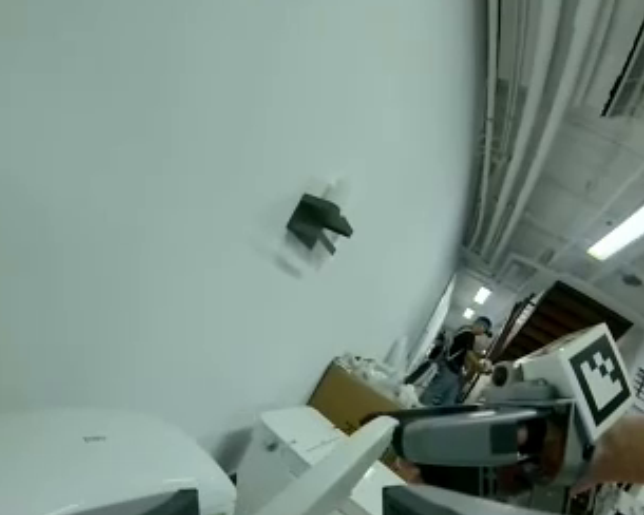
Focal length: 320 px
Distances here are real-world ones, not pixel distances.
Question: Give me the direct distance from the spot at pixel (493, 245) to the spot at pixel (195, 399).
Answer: 394.2 cm

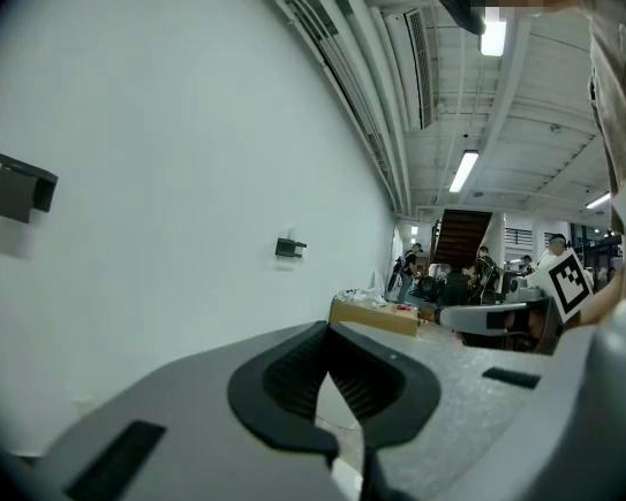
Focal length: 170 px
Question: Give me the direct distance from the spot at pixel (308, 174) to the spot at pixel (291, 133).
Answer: 30.5 cm

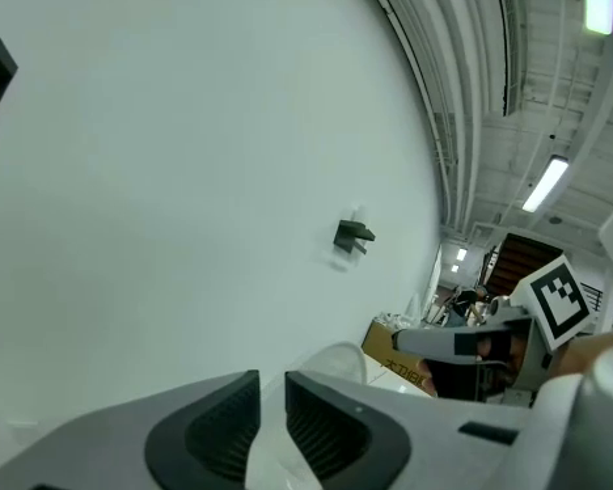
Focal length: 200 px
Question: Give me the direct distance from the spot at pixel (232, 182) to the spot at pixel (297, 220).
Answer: 24.3 cm

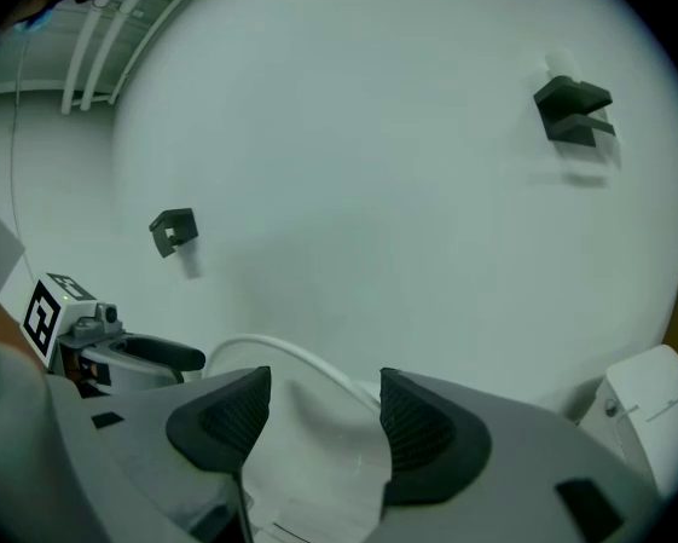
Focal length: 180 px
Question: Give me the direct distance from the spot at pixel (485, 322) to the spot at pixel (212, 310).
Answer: 86.7 cm

